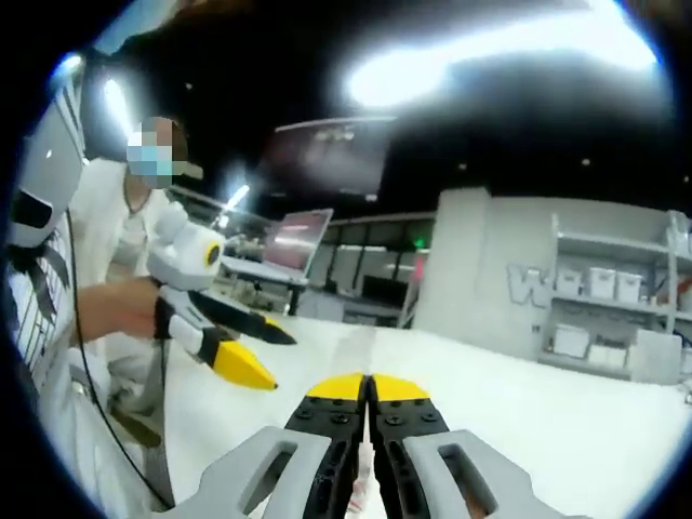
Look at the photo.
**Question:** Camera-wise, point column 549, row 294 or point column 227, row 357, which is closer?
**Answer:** Point column 227, row 357 is nearer.

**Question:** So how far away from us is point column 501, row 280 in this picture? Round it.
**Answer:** Looks like 2.5 m.

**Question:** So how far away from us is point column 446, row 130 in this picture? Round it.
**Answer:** It's roughly 2.2 m from the lens.

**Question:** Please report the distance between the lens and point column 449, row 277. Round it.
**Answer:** Estimated at 2.8 m.

